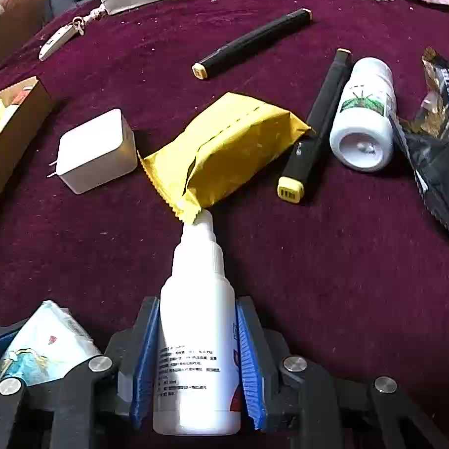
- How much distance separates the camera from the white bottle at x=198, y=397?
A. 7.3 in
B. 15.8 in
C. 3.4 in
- C
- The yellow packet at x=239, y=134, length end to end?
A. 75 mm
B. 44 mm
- A
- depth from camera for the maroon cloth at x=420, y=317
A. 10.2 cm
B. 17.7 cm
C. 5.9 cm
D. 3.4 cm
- A
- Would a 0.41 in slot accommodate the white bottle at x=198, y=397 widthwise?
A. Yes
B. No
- B
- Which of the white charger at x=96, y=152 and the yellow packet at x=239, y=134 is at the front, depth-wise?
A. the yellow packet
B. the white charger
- A
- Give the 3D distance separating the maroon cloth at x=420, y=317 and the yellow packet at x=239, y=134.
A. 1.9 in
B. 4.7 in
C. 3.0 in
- B
